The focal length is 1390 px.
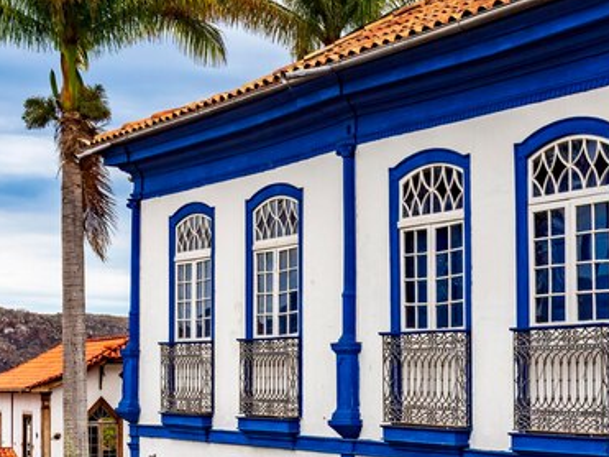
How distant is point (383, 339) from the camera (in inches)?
503

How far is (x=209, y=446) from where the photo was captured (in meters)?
15.7

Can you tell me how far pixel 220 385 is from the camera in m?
15.5

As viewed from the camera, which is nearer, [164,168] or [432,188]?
[432,188]

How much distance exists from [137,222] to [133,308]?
43.1 inches

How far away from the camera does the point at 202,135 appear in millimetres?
15680

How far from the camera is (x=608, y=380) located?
33.7ft

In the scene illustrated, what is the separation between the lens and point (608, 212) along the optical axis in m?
10.6

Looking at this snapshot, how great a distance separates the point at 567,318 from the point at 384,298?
2.45 m

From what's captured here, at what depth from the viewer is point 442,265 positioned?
12332mm

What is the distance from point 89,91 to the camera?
23.0m

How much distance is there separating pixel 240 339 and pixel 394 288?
2.75 meters

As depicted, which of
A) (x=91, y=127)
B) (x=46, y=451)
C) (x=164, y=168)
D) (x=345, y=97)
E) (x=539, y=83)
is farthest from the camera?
(x=46, y=451)

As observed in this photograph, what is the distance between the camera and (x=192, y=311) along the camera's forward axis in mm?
16288

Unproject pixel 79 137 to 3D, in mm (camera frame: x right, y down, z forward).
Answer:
(-3080, -1248, 19024)

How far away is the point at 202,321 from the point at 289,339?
2055 mm

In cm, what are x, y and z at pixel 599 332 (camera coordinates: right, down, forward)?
(221, 78, 1039)

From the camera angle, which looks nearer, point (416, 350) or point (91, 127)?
point (416, 350)

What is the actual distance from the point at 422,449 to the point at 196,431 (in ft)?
14.1

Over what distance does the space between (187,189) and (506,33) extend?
20.4 feet

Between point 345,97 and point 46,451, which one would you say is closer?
point 345,97

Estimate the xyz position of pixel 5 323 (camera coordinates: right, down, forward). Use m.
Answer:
(-9.93, 3.14, 46.13)

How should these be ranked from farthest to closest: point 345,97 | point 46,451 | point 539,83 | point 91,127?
point 46,451 → point 91,127 → point 345,97 → point 539,83
